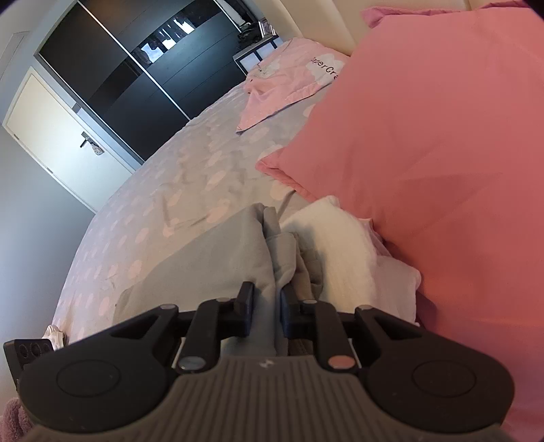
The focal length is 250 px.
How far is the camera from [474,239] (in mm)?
135

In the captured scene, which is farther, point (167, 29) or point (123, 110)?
point (123, 110)

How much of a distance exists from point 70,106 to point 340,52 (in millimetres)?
2635

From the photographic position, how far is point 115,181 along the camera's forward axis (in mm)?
2490

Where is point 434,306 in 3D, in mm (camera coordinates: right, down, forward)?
(142, 66, 177)

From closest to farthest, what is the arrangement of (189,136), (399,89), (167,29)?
(399,89) < (189,136) < (167,29)

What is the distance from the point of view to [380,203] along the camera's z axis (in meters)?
0.237

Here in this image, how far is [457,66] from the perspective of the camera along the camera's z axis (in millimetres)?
142

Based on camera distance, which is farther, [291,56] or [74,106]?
[74,106]

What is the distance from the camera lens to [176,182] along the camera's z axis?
870 mm

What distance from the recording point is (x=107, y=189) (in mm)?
2539

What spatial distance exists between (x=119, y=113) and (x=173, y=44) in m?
0.882

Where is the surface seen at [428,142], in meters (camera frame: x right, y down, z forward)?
(0.135, -0.073, 0.175)

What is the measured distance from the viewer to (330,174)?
338 mm

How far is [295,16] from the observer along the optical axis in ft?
2.546

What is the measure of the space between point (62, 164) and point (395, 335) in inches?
130.70

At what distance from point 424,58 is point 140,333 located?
31.0cm
